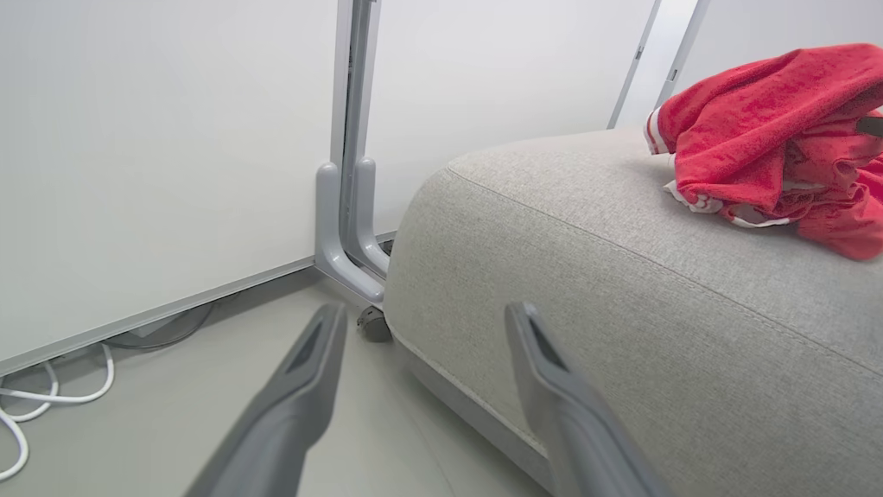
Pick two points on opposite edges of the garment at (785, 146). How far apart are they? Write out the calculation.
True size ≈ 14.7 cm
Edge pixels: (770, 59), (801, 235)
Size in pixels = √((801 - 770)² + (235 - 59)²) = 179 px
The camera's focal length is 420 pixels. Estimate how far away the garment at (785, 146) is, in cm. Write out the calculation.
Depth = focal length × true size / size in pixels = 420 × 14.7 / 179 = 34.5 cm
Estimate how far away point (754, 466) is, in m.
0.286
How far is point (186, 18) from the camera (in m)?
0.429
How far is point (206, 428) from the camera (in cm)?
51.2
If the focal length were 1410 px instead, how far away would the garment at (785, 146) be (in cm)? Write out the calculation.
Depth = focal length × true size / size in pixels = 1410 × 14.7 / 179 = 115.8 cm
